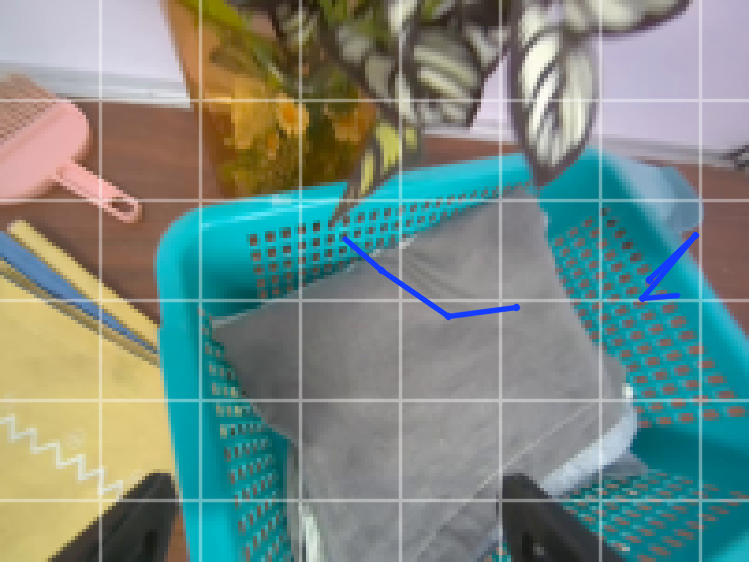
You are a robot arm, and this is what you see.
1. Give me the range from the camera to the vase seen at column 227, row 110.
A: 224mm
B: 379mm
A
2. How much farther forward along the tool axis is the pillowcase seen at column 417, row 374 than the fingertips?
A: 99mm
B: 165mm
A
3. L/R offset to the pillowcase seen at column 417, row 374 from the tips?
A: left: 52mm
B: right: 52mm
B
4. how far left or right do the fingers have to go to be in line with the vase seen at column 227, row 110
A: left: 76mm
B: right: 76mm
A
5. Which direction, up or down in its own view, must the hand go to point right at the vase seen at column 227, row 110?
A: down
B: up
B
